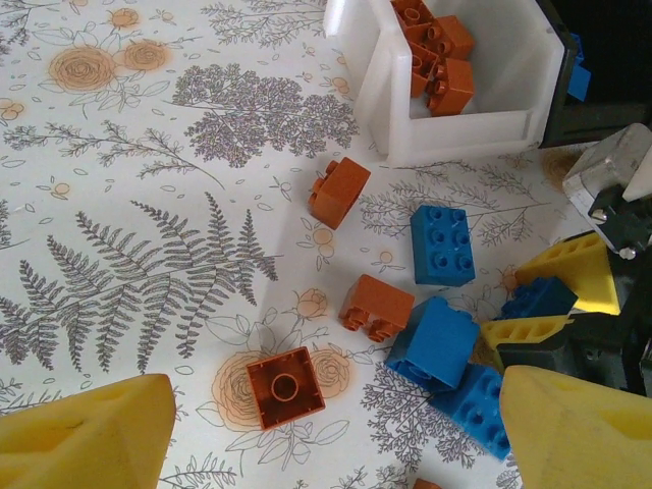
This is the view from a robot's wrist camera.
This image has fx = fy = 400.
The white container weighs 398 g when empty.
Depth estimate for the spot at (110,287), please. (in inches)

8.5 inches

how far away is the white tray at (448,127) from the camera in this shot
(in inches)

10.0 inches

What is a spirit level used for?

A spirit level is used to check whether a surface is perfectly horizontal or vertical.

How far does the camera sit from the upturned brown brick at (285,385)? (in inches)

7.7 inches

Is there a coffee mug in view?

No, there is no coffee mug in view.

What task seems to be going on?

Toy bricks seem to be getting sorted by colour into containers.

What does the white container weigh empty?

The white container weighs 398 g when empty.

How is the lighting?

Fairly bright, with soft shadows.

